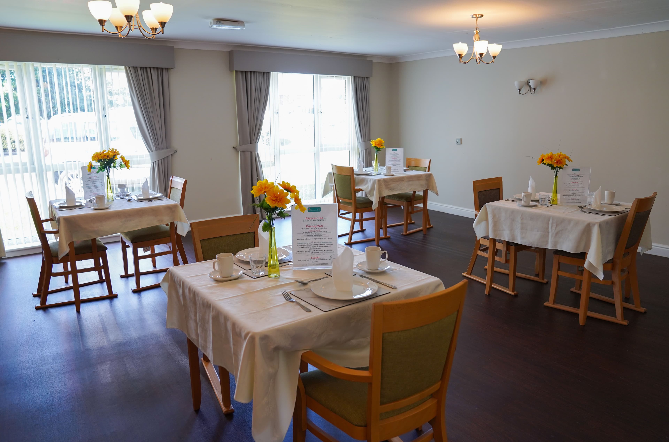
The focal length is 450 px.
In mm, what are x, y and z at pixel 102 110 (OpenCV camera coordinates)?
(-2743, -1305, 5352)

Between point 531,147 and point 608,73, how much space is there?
1.17m

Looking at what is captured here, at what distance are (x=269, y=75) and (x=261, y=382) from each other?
5.47 metres

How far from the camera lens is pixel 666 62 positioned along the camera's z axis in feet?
14.9

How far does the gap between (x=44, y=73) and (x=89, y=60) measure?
487 millimetres

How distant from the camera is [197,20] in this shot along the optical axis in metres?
4.32

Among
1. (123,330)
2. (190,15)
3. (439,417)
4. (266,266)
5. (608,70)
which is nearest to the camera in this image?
(439,417)

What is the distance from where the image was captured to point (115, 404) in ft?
7.80

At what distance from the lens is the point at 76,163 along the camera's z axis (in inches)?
208

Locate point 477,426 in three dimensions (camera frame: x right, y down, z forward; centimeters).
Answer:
(68, 98, 218)

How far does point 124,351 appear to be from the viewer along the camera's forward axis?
2945mm

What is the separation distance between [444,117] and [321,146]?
1960mm

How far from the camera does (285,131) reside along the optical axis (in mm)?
6879

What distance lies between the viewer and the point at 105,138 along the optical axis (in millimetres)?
5418

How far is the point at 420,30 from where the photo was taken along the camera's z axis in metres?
4.91

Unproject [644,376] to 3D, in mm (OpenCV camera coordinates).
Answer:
(1774, 890, 2594)

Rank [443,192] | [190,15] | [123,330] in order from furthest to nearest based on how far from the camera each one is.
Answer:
[443,192] → [190,15] → [123,330]

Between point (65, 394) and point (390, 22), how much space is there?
4.04 metres

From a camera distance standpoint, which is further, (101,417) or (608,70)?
(608,70)

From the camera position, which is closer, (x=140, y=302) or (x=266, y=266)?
(x=266, y=266)

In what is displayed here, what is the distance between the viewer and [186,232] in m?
4.17

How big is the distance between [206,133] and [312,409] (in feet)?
16.3

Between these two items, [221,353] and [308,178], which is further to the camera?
[308,178]
